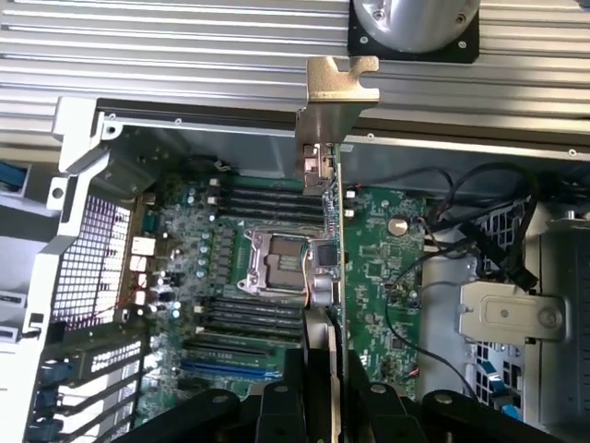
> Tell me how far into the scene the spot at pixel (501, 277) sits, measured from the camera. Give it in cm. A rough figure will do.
approx. 32 cm
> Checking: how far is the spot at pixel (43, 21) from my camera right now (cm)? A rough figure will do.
approx. 48 cm
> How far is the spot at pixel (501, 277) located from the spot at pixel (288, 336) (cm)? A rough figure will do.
approx. 21 cm
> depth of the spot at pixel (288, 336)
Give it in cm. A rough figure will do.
approx. 38 cm
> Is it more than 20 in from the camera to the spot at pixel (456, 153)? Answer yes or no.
no
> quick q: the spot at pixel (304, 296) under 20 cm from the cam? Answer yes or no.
no
